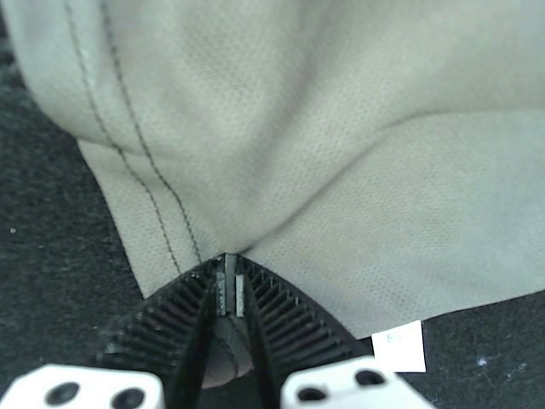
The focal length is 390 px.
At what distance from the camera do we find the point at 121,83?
126 mm

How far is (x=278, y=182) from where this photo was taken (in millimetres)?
143

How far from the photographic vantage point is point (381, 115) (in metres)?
0.143

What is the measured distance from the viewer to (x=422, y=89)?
0.470ft

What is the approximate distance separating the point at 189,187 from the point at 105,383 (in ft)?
0.234

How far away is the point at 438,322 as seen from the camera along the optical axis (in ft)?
0.509

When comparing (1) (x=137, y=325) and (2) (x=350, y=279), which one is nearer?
(1) (x=137, y=325)

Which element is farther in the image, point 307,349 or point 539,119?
point 539,119

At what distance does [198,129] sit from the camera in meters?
0.132

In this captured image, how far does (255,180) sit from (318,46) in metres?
0.051

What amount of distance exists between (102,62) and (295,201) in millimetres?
80

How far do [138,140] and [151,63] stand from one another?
2.5cm

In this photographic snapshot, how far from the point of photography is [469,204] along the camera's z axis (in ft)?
0.531

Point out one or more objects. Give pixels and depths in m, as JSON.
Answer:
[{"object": "grey shirt", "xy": [282, 163], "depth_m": 0.141}]

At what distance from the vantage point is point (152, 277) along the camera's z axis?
149mm

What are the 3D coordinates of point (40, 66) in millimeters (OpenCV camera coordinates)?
(-69, -41, 121)

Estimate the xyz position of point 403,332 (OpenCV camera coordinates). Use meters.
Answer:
(0.056, 0.053, 0.155)
